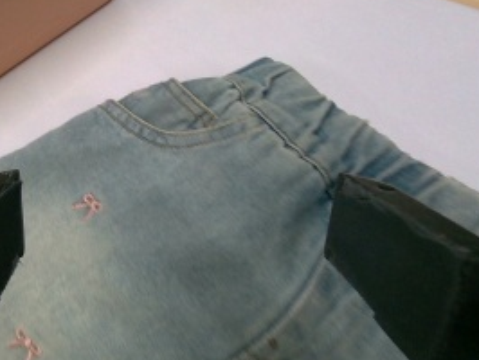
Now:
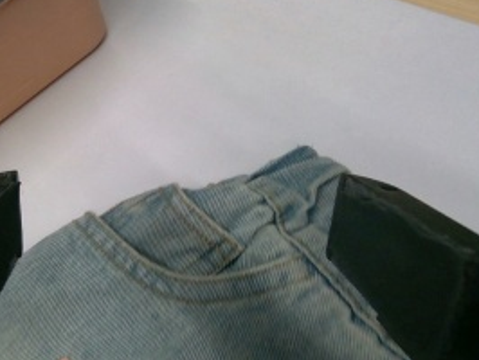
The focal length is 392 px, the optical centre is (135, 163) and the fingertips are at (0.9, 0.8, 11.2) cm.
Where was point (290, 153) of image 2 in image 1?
[255, 61]
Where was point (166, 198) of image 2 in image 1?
[165, 86]
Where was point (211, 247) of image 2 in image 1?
[196, 118]
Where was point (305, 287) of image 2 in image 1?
[256, 131]
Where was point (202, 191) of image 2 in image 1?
[191, 81]
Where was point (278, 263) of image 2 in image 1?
[240, 118]
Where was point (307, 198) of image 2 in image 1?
[263, 84]
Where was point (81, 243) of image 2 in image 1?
[103, 117]
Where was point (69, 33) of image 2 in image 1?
out of view
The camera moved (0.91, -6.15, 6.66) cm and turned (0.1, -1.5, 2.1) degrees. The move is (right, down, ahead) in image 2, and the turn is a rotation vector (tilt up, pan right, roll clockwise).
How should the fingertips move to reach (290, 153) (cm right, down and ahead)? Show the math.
Match in image 1: (255, 61)
Lens distortion: small
Corrected for the turn = (255, 61) rotated by (-0.1, 1.5, -2.1) degrees = (262, 56)
Parallax in y = 56 − 153 = -97 px
Pixels from centre = 56 − 163 = -107 px
Depth = (focal length × move down − pixels from centre × move ahead) / parallax = (392 × (-6.15) − (-107) × 6.66) / (-97) = (-2410.8 − (-712.62)) / (-97) = -1698.18 / (-97) = 17.5 cm
Right of the camera = (x − centre x) × depth / focal length = (290 − 135) × 17.5 / 392 = 6.9 cm
Down from the camera = (y − centre y) × depth / focal length = (153 − 163) × 17.5 / 392 = -0.4 cm
Offset = (right, down, depth) − fingertips = (6.9, -0.4, 17.5) − (0.9, 0.8, 11.2) = (6.0, -1.2, 6.3) cm
Between the fingers? no
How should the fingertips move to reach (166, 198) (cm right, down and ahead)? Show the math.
Match in image 1: (165, 86)
Lens distortion: small
Corrected for the turn = (165, 86) rotated by (-0.1, 1.5, -2.1) degrees = (172, 85)
Parallax in y = 85 − 198 = -113 px
Pixels from centre = 85 − 163 = -78 px
Depth = (focal length × move down − pixels from centre × move ahead) / parallax = (392 × (-6.15) − (-78) × 6.66) / (-113) = (-2410.8 − (-519.48)) / (-113) = -1891.32 / (-113) = 16.7 cm
Right of the camera = (x − centre x) × depth / focal length = (166 − 135) × 16.7 / 392 = 1.3 cm
Down from the camera = (y − centre y) × depth / focal length = (198 − 163) × 16.7 / 392 = 1.5 cm
Offset = (right, down, depth) − fingertips = (1.3, 1.5, 16.7) − (0.9, 0.8, 11.2) = (0.4, 0.7, 5.5) cm
Between the fingers? no
